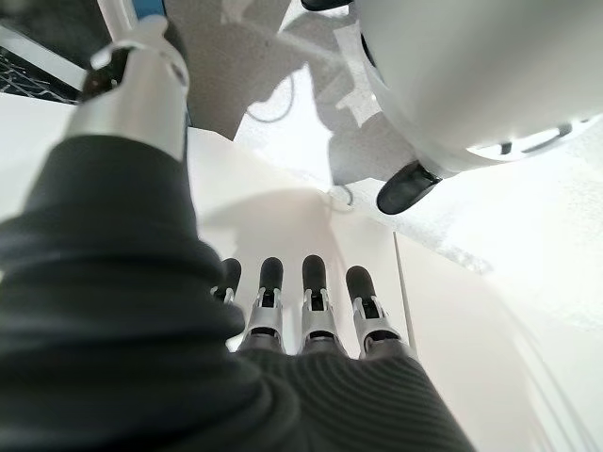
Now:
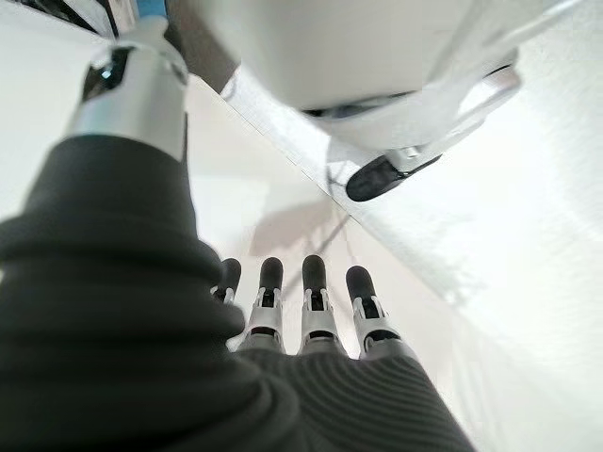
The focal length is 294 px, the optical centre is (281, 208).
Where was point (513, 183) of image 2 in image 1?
[552, 158]
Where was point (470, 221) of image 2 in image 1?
[521, 206]
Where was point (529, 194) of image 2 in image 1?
[572, 165]
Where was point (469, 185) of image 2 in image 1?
[509, 171]
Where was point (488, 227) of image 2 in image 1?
[541, 207]
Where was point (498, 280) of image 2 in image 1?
[568, 258]
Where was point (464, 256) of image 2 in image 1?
[525, 243]
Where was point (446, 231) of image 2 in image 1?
[498, 221]
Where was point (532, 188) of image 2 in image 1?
[573, 159]
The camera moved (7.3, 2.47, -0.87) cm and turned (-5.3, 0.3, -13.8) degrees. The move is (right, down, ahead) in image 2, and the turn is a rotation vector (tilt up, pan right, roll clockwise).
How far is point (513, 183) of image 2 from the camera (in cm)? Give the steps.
Same point in image 1: (552, 158)
Lens distortion: too large to triangulate
Depth by eye ~ 54.0 cm
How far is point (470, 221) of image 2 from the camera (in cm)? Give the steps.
Same point in image 1: (521, 206)
Lens distortion: too large to triangulate
Depth by eye ~ 56.6 cm
